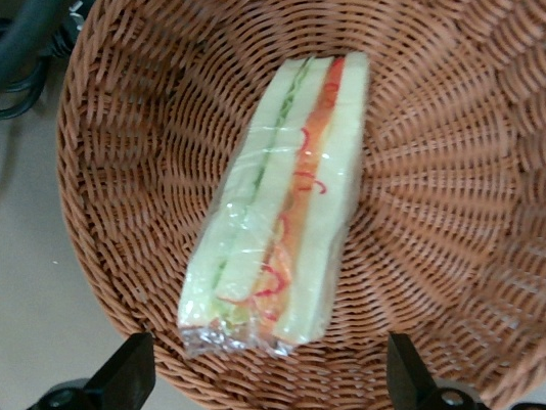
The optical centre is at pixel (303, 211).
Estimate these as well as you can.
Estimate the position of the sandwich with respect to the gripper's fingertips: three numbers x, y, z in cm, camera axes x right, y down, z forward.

(0.3, -5.4, -1.0)

